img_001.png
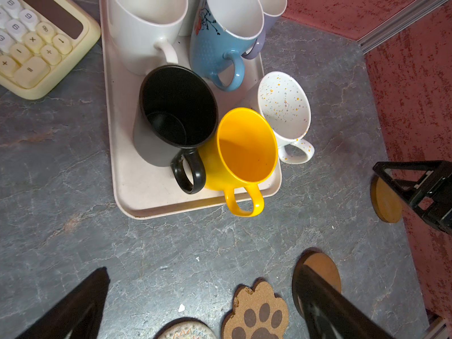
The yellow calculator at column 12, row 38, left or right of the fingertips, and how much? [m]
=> left by 0.205
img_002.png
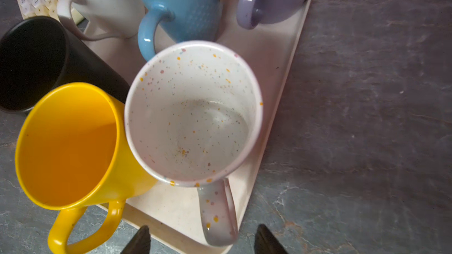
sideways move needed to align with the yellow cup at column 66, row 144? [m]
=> left by 0.112
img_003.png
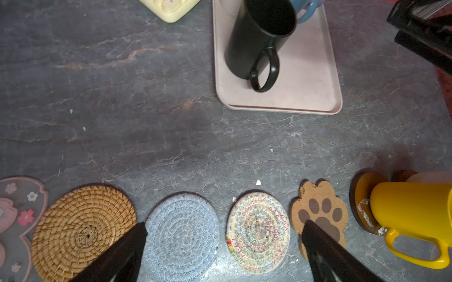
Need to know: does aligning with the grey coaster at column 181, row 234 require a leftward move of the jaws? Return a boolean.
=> True
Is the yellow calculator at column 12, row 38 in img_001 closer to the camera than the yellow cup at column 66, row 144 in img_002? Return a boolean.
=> False
